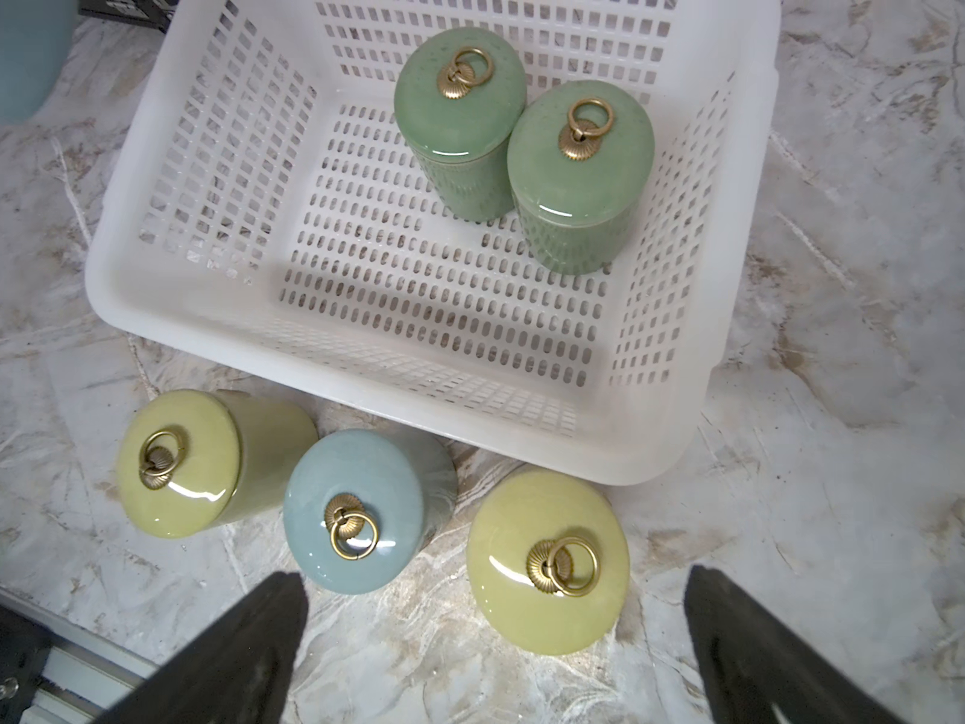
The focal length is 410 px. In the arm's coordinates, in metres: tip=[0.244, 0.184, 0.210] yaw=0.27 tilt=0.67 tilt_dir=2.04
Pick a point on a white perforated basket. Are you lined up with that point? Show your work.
White perforated basket: at (113, 265)
Going straight down, the gripper lands at: (533, 517)
Gap right in the picture ≈ -0.241 m
Gap up in the picture ≈ 0.125 m
Picture right, in the arm's axes = (cos(yaw), sin(yaw)) = (cos(0.27), sin(0.27)) = (0.964, 0.267)
Picture up, in the arm's axes = (-sin(yaw), cos(yaw)) = (-0.267, 0.964)
Move = gap right × picture right + gap up × picture up = -0.241 × (0.964, 0.267) + 0.125 × (-0.267, 0.964) = (-0.266, 0.056) m
Target = tip + move = (0.244, 0.184) + (-0.266, 0.056) = (-0.022, 0.240) m
Length of the move = √((-0.266)² + 0.056²) = 0.272 m
Lined up (within 0.02 m)? 0.272 ≥ 0.02, so no
